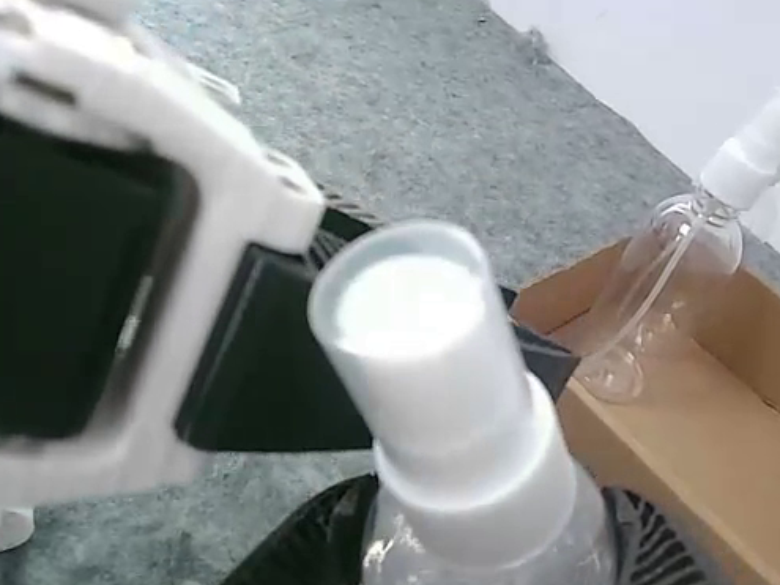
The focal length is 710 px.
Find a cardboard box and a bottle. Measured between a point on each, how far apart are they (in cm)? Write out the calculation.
Cardboard box: pixel (766, 437), depth ~ 33.8 cm
Bottle: pixel (681, 257), depth ~ 29.4 cm
Gap across the image ~ 9.4 cm
Depth gap = 33.8 - 29.4 = 4.4 cm
Total distance = sqrt(gap across the image**2 + depth gap**2) = sqrt(9.4**2 + 4.4**2) = 10.4 cm
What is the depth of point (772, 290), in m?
0.35
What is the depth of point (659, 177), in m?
0.49
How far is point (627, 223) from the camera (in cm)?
43.4
